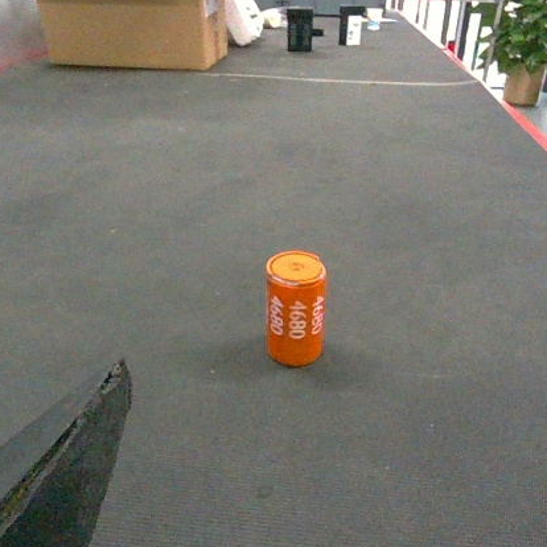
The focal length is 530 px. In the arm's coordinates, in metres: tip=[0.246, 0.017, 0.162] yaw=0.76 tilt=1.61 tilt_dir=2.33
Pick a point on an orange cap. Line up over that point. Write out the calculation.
Orange cap: pixel (296, 309)
Where the gripper would land: below the image
Gap right in the image ≈ -0.001 m
Gap up in the image ≈ 0.248 m
Image right, in the arm's axes = (cos(yaw), sin(yaw)) = (cos(0.76), sin(0.76)) = (0.725, 0.689)
Image up, in the arm's axes = (-sin(yaw), cos(yaw)) = (-0.689, 0.725)
Move = gap right × image right + gap up × image up = -0.001 × (0.725, 0.689) + 0.248 × (-0.689, 0.725) = (-0.172, 0.179) m
Target = tip + move = (0.246, 0.017) + (-0.172, 0.179) = (0.074, 0.196) m
Distance to move = √((-0.172)² + 0.179²) = 0.248 m
Lined up before the move (within 0.02 m)? 0.248 ≥ 0.02, so no
